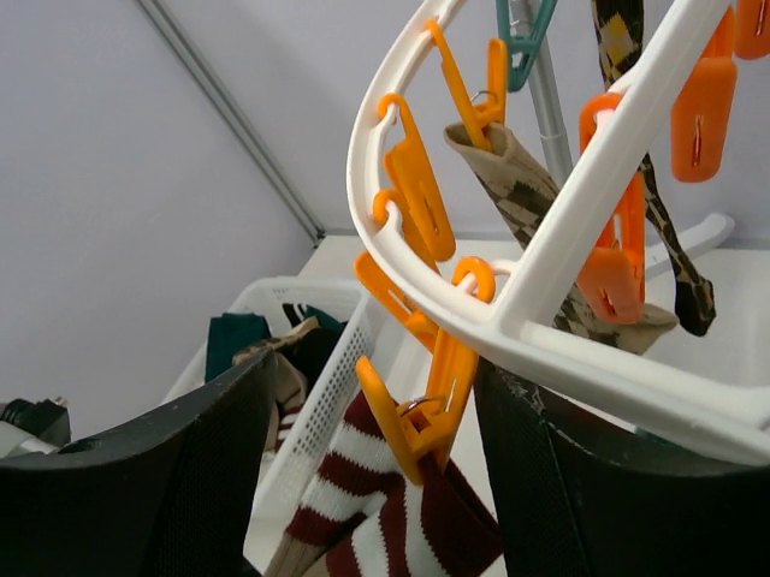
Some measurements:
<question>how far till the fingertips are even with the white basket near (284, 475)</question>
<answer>approximately 0.106 meters</answer>
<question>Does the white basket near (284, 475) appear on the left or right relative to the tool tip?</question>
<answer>left</answer>
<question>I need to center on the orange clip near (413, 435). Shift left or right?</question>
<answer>right</answer>
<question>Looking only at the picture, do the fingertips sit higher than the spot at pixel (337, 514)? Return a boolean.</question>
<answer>true</answer>
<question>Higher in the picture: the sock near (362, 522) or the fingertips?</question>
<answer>the fingertips</answer>
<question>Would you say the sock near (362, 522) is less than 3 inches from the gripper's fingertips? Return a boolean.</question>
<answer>true</answer>
